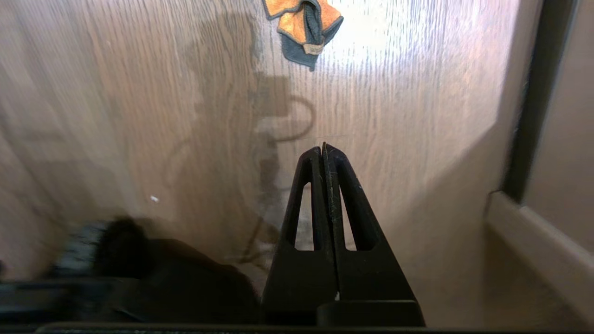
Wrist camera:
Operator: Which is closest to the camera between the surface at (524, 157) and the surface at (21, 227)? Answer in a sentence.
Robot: The surface at (524, 157) is the nearer one.
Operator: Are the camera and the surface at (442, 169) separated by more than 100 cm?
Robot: no
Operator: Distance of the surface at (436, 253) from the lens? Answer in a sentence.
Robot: The depth is 55.9 cm.
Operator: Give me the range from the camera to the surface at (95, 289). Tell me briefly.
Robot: Somewhere near 35.9 cm.
